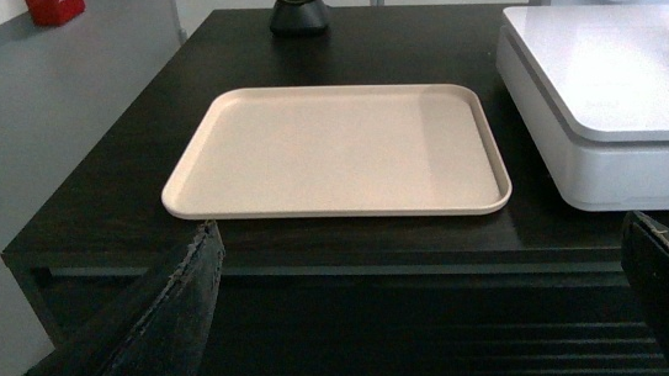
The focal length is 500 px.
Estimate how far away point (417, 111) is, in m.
0.559
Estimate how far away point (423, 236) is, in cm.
39.7
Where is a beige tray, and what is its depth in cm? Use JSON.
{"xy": [343, 149], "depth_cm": 50.2}
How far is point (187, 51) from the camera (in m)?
0.728
